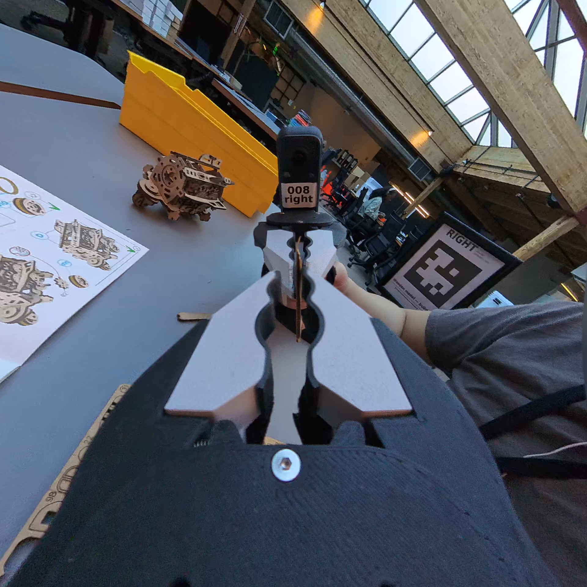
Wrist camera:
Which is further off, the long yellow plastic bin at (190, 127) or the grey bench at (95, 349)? The long yellow plastic bin, by depth.
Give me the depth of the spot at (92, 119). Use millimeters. It's roughly 374 millimeters from the lens.
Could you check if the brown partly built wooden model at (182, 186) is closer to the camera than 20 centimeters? no
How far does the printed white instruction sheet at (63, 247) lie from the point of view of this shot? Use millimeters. I'd estimate 199 millimeters.
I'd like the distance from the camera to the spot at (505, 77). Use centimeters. Maybe 323.9 centimeters.
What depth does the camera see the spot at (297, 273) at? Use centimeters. Maybe 16.7 centimeters.
